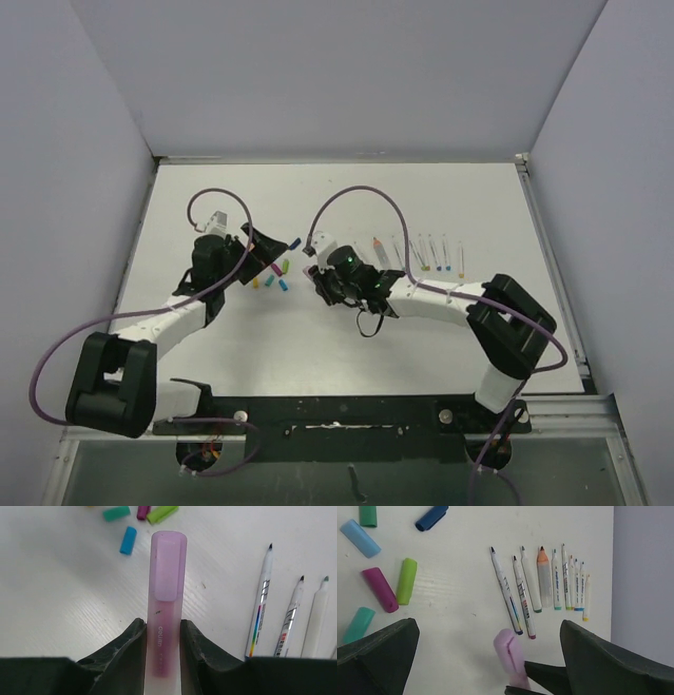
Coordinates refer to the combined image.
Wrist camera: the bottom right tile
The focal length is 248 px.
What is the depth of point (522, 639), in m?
0.375
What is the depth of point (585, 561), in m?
0.575
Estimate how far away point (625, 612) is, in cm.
77.2
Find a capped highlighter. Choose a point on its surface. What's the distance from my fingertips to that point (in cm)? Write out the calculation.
Where the fingertips would meet: pixel (488, 623), depth ≈ 15.0 cm
Capped highlighter: pixel (509, 654), depth ≈ 22.2 cm
Forward = object depth - fingertip depth = 22.2 - 15.0 = 7.2 cm
Right of the fingertips ≈ 1.7 cm
Down from the fingertips ≈ 3.6 cm
Straight-line distance = √(forward² + right² + down²) = √(7.2² + 1.7² + 3.6²) = 8.2 cm
